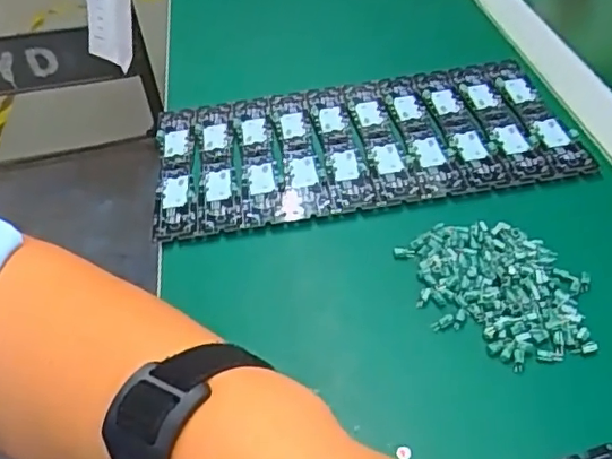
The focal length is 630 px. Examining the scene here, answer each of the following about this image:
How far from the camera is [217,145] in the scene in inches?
18.18

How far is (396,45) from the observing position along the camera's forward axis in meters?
0.89

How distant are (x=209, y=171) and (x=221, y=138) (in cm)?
4.0

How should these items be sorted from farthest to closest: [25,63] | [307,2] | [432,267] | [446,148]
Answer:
1. [25,63]
2. [307,2]
3. [446,148]
4. [432,267]

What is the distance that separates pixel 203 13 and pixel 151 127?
22.53 inches

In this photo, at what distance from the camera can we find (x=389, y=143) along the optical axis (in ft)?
1.46

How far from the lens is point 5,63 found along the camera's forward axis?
4.045 ft

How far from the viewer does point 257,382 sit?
0.771ft

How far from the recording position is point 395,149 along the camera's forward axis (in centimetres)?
43.8

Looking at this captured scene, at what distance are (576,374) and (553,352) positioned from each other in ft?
0.05

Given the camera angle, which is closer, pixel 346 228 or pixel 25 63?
pixel 346 228

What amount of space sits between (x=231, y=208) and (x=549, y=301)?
0.20 meters

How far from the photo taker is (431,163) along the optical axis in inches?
16.73

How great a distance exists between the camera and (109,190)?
147.2 centimetres

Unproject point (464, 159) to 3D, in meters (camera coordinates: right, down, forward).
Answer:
(0.107, -0.047, 0.425)

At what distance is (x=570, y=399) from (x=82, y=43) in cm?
117.1

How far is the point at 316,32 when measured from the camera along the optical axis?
888 mm

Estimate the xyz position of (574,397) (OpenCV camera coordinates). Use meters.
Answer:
(0.126, 0.079, 0.295)

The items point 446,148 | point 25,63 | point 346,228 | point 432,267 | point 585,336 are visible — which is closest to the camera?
point 585,336

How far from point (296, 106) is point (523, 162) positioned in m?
0.17

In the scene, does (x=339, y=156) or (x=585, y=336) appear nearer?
(x=585, y=336)

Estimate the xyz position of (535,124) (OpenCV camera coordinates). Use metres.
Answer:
(0.163, -0.074, 0.445)
